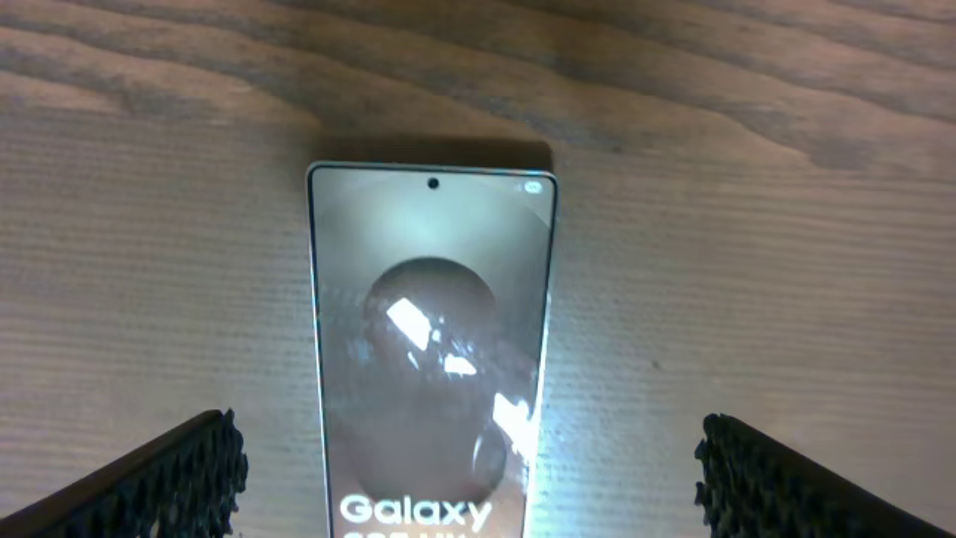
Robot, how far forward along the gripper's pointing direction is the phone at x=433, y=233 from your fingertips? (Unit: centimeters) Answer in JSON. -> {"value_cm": 7.0}
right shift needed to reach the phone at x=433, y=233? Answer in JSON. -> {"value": false}
